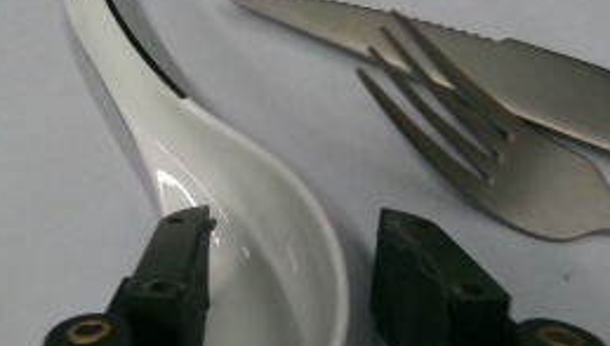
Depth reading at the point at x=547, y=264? 11 cm.
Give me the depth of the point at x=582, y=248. 11 cm.
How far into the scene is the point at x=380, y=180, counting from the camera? 12 cm.
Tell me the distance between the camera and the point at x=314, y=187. 12 cm.
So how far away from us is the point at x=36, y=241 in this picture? 12 cm.
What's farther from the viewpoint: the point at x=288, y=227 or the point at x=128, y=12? The point at x=128, y=12.
